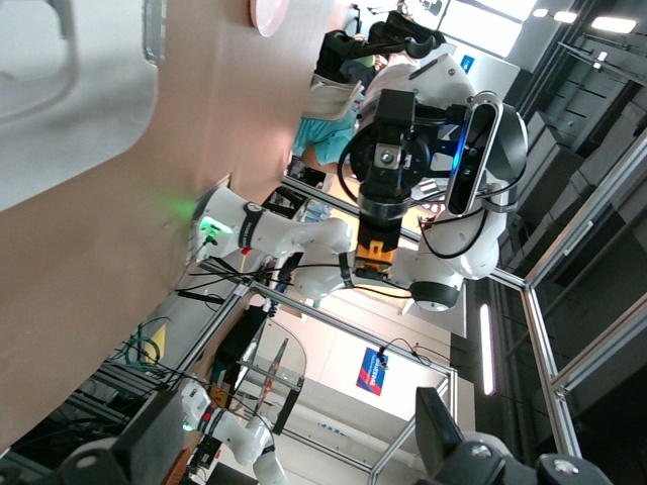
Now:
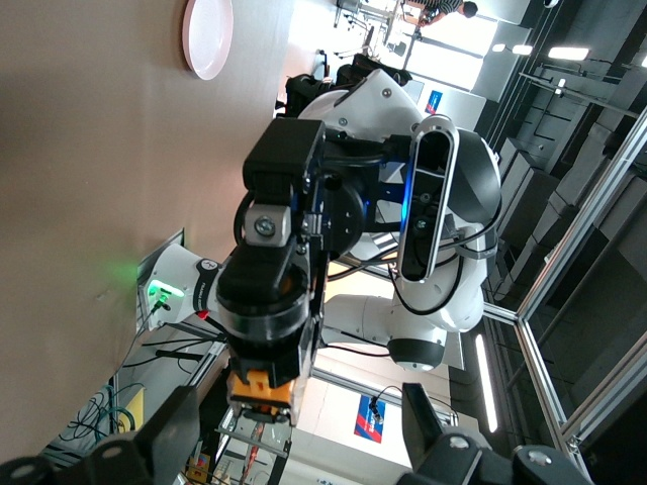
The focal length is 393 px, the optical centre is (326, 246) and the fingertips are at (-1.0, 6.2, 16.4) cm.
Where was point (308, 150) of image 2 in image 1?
[411, 112]
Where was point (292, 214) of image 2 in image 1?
[401, 151]
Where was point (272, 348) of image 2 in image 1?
[387, 226]
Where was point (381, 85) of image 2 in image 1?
[448, 66]
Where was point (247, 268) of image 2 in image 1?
[380, 177]
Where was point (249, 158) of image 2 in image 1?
[375, 114]
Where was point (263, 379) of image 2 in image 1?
[379, 245]
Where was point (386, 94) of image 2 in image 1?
[451, 73]
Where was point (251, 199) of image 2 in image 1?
[374, 140]
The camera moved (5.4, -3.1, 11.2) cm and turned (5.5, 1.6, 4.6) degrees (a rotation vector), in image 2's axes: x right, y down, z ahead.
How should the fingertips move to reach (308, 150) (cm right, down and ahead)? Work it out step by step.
In image 1: (411, 112)
Lens distortion: small
Without the rotation = (411, 112) rotated by (-5.5, -1.6, -4.6) degrees = (388, 148)
Parallax in x = 388 − 308 = 80 px
Pixels from centre = 388 − 326 = 62 px
Depth = (focal length × move right − pixels from centre × move ahead) / parallax = (393 × 5.4 − 62 × 11.2) / 80 = (2122.2 − 694.4) / 80 = 1427.8 / 80 = 17.8 cm
Right of the camera = (x − centre x) × depth / focal length = (308 − 326) × 17.8 / 393 = -0.8 cm
Down from the camera = (y − centre y) × depth / focal length = (150 − 246) × 17.8 / 393 = -4.3 cm
Offset = (right, down, depth) − fingertips = (-0.8, -4.3, 17.8) − (-1.0, 6.2, 16.4) = (0.2, -10.5, 1.4) cm
Would the fingertips close on that exact spot? no
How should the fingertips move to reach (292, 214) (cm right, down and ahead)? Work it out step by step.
In image 1: (401, 151)
Lens distortion: small
Without the rotation = (401, 151) rotated by (-5.5, -1.6, -4.6) degrees = (382, 185)
Parallax in x = 382 − 292 = 90 px
Pixels from centre = 382 − 326 = 56 px
Depth = (focal length × move right − pixels from centre × move ahead) / parallax = (393 × 5.4 − 56 × 11.2) / 90 = (2122.2 − 627.2) / 90 = 1495 / 90 = 16.6 cm
Right of the camera = (x − centre x) × depth / focal length = (292 − 326) × 16.6 / 393 = -1.4 cm
Down from the camera = (y − centre y) × depth / focal length = (214 − 246) × 16.6 / 393 = -1.4 cm
Offset = (right, down, depth) − fingertips = (-1.4, -1.4, 16.6) − (-1.0, 6.2, 16.4) = (-0.4, -7.6, 0.2) cm
Would the fingertips close on that exact spot? no
